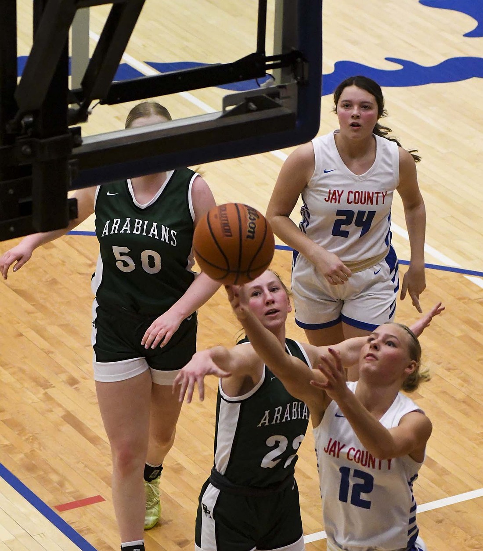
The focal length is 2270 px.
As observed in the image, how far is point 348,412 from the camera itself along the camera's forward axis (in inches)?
297

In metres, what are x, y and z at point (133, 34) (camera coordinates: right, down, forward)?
(-0.32, -0.72, 6.80)

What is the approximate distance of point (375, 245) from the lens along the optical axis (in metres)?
11.0

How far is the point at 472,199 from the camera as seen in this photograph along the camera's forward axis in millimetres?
17203

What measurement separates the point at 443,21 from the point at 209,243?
15810 mm

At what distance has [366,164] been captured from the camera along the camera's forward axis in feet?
35.6

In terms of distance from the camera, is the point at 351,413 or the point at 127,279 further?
the point at 127,279

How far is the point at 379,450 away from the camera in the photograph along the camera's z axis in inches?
307

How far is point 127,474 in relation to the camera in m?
9.77

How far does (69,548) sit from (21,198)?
410 centimetres

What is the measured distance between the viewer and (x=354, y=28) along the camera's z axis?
73.8ft

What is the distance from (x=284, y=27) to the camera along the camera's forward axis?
744 cm

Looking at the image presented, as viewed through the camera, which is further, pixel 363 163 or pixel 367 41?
pixel 367 41

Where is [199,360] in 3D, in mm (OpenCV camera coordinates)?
(-141, 285, 7633)

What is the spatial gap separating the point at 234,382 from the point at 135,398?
133 cm

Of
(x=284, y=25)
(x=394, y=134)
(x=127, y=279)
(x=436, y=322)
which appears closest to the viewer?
(x=284, y=25)

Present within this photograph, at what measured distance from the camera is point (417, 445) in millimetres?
8250

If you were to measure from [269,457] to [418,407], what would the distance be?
0.60m

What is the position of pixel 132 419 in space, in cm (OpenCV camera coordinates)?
(-47, 62, 972)

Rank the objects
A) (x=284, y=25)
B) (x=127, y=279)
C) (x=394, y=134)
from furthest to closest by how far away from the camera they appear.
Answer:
(x=394, y=134), (x=127, y=279), (x=284, y=25)

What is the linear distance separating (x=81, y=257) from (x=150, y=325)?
19.7ft

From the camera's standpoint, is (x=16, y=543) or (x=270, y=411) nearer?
(x=270, y=411)

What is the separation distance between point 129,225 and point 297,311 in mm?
1936
